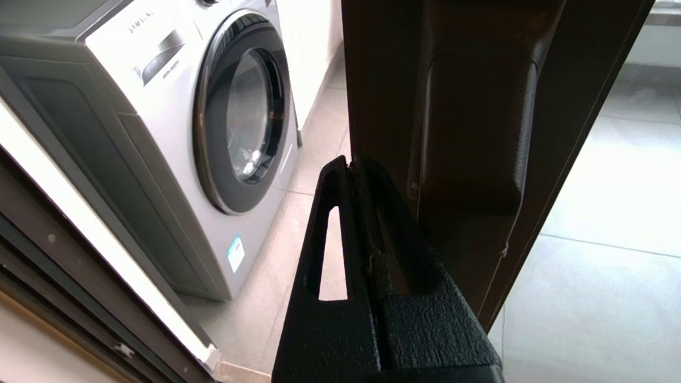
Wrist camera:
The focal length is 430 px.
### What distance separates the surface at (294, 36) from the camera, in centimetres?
Looks like 142 centimetres.

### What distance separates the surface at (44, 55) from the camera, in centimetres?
Looks like 65 centimetres.

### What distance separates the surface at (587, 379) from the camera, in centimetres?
Looks like 105 centimetres.

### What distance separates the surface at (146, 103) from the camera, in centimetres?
Looks like 71 centimetres.

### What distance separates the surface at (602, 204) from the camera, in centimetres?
Looks like 138 centimetres.

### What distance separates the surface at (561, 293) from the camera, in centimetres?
Looks like 120 centimetres.

